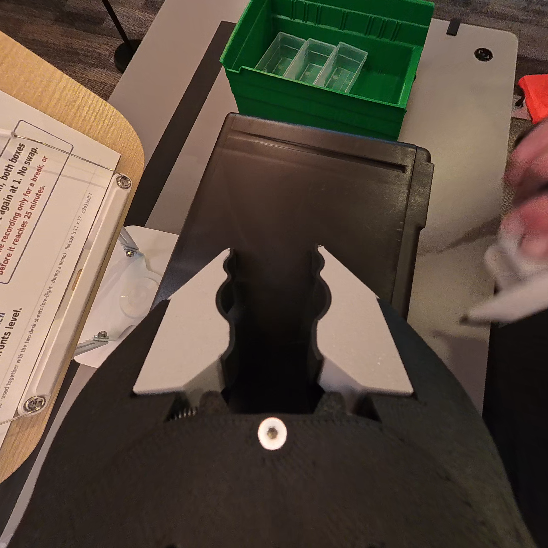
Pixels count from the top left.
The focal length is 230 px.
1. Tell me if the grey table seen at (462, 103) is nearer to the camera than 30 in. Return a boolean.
True
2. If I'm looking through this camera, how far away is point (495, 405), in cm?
32.1
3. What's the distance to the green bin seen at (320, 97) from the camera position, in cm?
34.2
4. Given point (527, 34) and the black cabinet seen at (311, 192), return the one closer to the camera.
black cabinet seen at (311, 192)
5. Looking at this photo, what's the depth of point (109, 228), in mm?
204
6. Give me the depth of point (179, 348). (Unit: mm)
72
